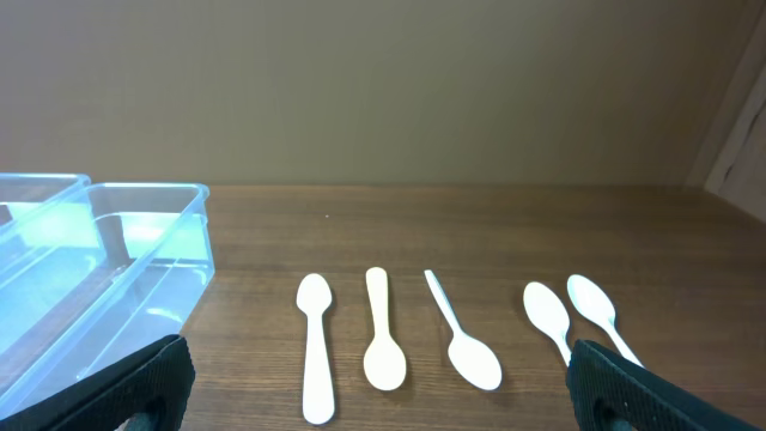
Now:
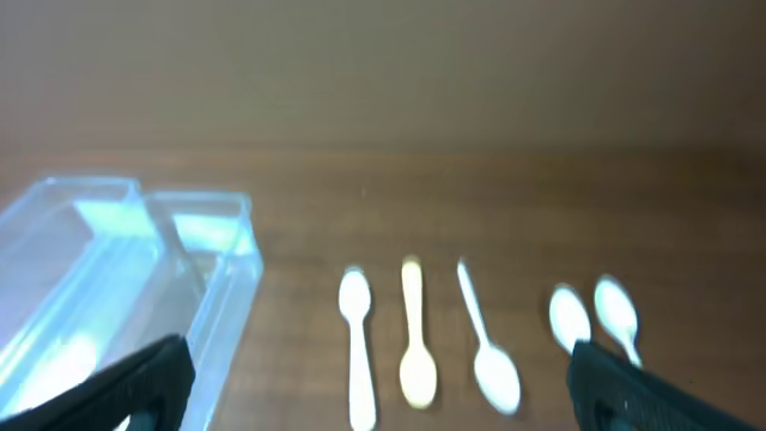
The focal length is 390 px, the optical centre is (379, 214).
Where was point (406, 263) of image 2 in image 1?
[370, 268]
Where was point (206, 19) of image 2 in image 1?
[186, 52]
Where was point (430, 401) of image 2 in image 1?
[399, 386]
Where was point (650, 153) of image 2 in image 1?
[597, 190]
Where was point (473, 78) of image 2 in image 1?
[430, 114]
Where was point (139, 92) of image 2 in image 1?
[108, 123]
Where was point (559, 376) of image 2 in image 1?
[541, 360]
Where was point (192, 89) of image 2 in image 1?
[162, 121]
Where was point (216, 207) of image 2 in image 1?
[171, 198]
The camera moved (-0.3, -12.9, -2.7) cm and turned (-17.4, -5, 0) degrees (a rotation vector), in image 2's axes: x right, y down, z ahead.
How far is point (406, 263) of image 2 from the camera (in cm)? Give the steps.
In image 1: (370, 268)
Lens distortion: small
Without the rotation = (370, 268) rotated by (17.4, 5, 0) degrees = (404, 149)
Shift in y = 149 - 263 = -114 px
Pixels from centre = 149 - 214 = -65 px
Depth = (focal length * move down - pixels from centre * move ahead) / shift = (390 * (-12.9) - (-65) * (-2.7)) / (-114) = (-5031 - 175.5) / (-114) = -5206.5 / (-114) = 45.7 cm
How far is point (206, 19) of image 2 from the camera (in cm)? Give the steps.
In image 1: (186, 52)
Lens distortion: small
Without the rotation = (186, 52) rotated by (17.4, 5, 0) degrees = (194, -101)
Shift in y = -101 - 19 = -120 px
Pixels from centre = -101 - 214 = -315 px
Depth = (focal length * move down - pixels from centre * move ahead) / shift = (390 * (-12.9) - (-315) * (-2.7)) / (-120) = (-5031 - 850.5) / (-120) = -5881.5 / (-120) = 49.0 cm
